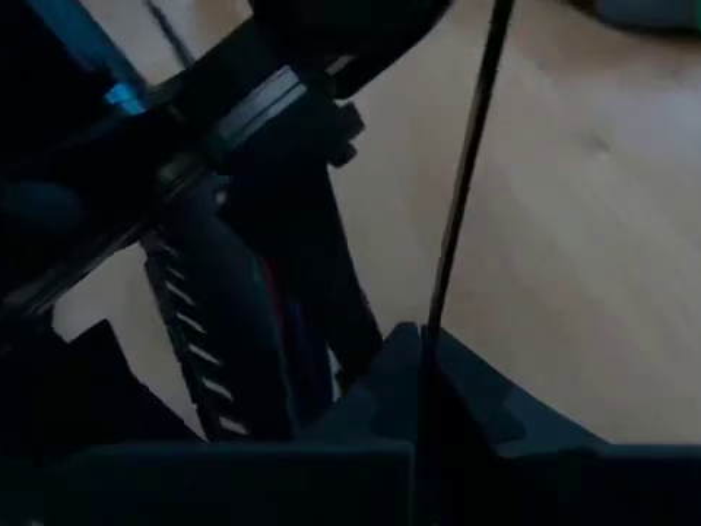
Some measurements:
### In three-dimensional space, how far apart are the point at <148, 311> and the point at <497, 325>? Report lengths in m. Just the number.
0.152

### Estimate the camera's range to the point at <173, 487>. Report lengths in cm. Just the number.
3.6

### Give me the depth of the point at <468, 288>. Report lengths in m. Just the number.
0.182

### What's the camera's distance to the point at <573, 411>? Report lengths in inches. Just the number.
5.9

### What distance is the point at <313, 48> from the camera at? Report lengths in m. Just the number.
0.093

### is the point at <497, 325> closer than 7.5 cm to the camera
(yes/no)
no

